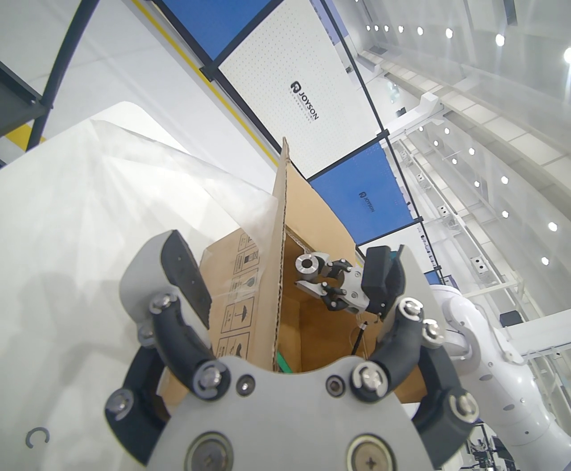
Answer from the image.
Is pixel (480,256) further away from the camera than pixel (342,114)?
yes

Is pixel (199,26) further away from the camera than pixel (70,241)?
yes

Is pixel (304,153) further away from the camera than pixel (416,119)?
no

What's the distance to pixel (349,315) from the camera position? Tell me briefly.
0.47 m.

I'm wondering how far pixel (349,315) is from pixel (480,256). Tell me briefly.
My estimate is 6.73 m.

Any idea how far pixel (416,119) is from pixel (304,153)? Tell me briefly.
They're about 4.37 m apart.

